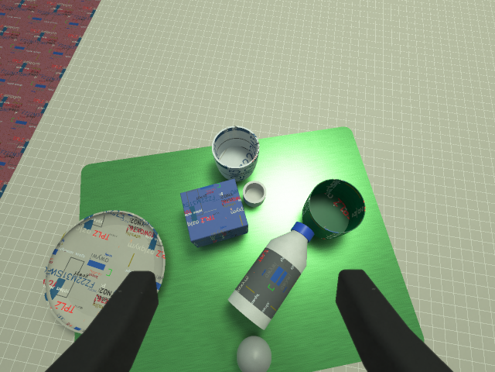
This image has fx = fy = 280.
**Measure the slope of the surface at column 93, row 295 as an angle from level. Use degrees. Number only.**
0

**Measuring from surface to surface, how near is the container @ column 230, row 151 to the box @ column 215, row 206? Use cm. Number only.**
1.4

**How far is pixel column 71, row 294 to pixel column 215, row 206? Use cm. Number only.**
23.0

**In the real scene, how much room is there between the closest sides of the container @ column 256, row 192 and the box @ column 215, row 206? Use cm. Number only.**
0.7

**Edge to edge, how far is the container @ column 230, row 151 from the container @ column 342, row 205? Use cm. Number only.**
8.9

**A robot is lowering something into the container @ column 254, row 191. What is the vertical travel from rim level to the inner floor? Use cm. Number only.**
1.9

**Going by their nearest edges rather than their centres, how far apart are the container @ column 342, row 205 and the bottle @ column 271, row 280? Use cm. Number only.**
0.6

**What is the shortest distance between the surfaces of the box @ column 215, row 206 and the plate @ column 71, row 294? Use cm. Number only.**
4.4

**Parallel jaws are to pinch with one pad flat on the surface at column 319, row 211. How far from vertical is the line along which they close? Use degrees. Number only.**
0

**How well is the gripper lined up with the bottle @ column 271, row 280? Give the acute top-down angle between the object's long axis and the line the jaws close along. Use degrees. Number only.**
52

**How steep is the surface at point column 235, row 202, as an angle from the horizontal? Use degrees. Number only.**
0

